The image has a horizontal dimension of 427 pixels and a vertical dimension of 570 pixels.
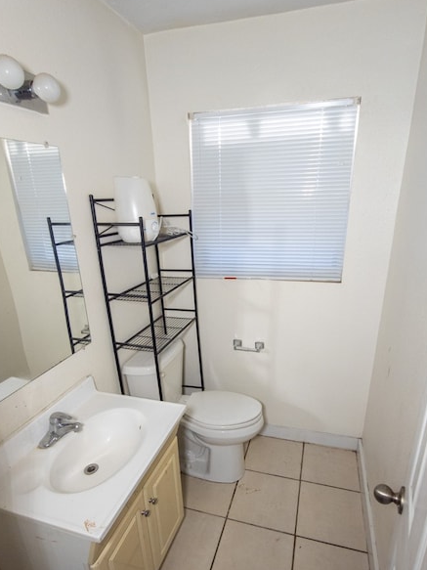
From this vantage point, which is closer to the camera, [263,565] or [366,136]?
[263,565]

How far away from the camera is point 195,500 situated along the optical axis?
5.69 feet

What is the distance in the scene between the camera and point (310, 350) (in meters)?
2.00

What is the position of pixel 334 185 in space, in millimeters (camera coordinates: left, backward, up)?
(-644, -1799, 509)

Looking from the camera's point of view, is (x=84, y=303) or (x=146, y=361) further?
(x=146, y=361)

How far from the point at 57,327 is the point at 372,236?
1.60m

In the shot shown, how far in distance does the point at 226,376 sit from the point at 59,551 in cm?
142

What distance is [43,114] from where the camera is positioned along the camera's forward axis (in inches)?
50.4

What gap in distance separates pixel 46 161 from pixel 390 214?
159 centimetres

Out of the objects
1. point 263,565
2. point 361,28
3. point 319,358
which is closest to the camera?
point 263,565

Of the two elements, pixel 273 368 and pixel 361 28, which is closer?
pixel 361 28

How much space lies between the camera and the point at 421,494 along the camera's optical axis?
58 cm

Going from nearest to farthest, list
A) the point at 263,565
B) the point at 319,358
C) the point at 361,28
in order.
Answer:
the point at 263,565, the point at 361,28, the point at 319,358

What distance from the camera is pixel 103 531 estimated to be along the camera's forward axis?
83 centimetres

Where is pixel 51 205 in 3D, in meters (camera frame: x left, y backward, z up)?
(0.61, -1.30, 0.29)

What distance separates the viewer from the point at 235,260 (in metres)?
2.02

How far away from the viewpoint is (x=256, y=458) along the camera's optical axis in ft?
6.64

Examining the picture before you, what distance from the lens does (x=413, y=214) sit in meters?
1.38

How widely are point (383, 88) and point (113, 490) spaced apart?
2.02 meters

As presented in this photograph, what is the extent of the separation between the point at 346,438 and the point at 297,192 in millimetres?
1590

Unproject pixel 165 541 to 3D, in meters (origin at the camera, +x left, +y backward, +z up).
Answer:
(0.22, -1.36, -1.16)

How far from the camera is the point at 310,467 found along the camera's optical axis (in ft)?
6.34

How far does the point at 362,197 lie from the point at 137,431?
1576mm
